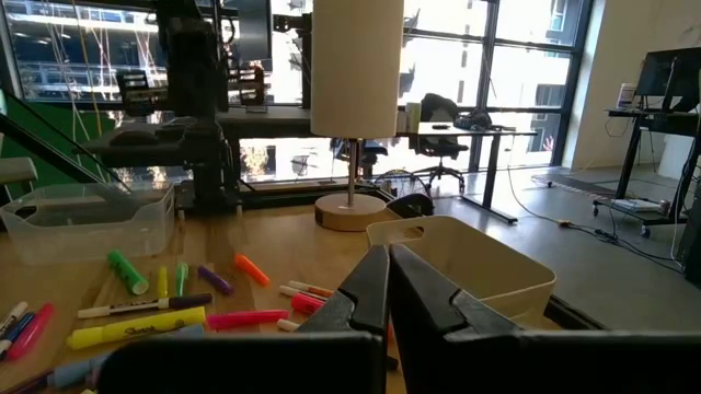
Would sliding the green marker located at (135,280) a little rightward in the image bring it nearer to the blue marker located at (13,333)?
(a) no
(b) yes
(a)
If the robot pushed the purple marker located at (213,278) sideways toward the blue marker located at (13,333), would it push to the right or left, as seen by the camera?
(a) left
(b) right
(a)
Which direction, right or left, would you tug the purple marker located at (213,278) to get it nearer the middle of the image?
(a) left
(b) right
(b)
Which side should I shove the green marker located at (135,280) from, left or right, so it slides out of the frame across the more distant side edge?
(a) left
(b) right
(a)
